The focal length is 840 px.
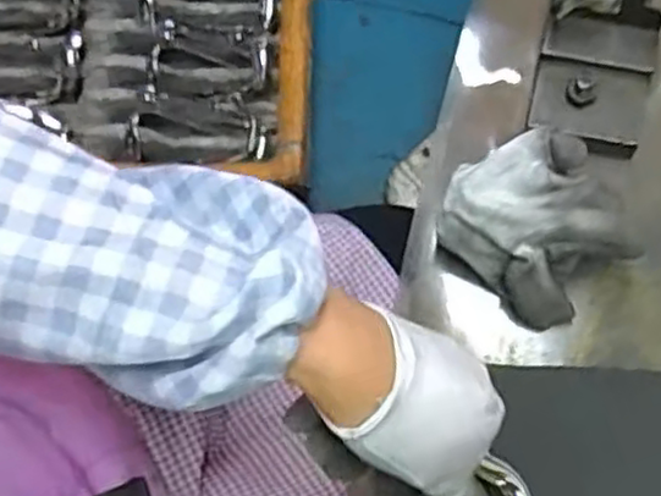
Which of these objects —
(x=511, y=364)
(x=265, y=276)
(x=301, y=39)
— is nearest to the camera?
(x=265, y=276)

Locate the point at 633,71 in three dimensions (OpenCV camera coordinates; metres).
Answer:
(0.166, -0.097, 0.452)

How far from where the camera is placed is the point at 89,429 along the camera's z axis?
0.444 meters

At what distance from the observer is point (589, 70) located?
1.494 feet

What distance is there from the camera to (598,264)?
0.441m

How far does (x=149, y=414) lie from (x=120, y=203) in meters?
0.203

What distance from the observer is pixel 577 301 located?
440 mm

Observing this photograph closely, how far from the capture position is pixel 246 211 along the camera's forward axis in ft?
1.175

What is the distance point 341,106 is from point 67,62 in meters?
0.668

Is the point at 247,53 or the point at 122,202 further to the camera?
the point at 247,53

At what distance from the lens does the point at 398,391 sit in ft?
1.099

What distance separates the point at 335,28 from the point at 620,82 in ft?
3.380

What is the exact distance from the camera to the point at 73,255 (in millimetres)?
323

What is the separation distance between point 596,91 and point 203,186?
0.220 meters

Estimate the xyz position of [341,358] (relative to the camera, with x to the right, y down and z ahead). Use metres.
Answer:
(0.004, 0.044, 0.331)

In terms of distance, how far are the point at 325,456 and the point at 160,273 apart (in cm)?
12.5

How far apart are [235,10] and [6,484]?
1.750 ft

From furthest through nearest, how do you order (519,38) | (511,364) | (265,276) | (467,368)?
(519,38) → (511,364) → (467,368) → (265,276)

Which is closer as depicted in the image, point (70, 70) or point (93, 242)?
point (93, 242)

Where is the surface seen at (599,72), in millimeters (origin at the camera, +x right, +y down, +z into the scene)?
(148, -97, 455)

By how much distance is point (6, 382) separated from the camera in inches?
17.57

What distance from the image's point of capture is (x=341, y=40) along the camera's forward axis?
4.711ft
